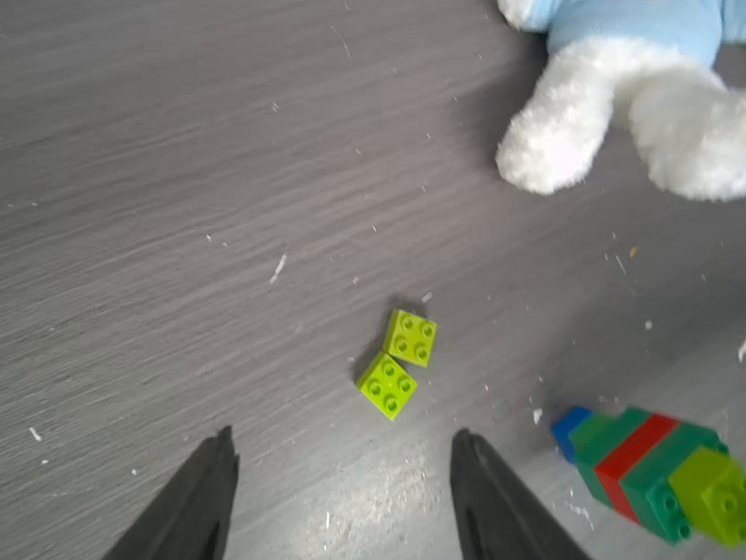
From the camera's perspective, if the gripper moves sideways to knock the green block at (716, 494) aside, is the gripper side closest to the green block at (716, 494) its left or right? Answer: Right.
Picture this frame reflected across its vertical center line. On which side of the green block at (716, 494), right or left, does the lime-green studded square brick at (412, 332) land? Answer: Right.
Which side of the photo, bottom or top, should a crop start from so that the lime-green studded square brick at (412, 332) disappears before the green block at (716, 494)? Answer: Top.
